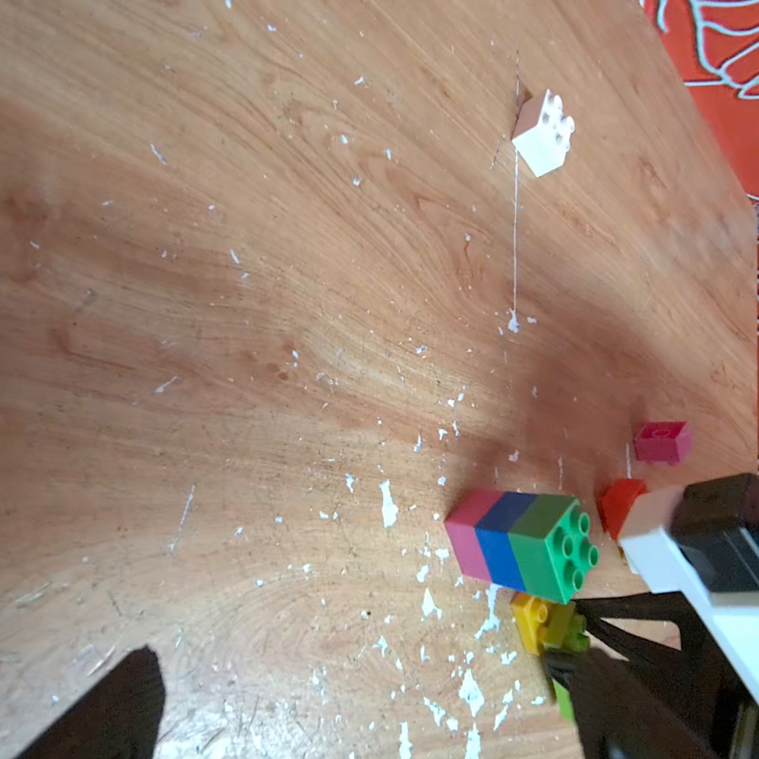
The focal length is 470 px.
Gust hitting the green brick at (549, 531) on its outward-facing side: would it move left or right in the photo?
Left.
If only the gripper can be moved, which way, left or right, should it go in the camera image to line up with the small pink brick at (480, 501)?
Right.
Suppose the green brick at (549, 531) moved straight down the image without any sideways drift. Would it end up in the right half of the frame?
Yes.
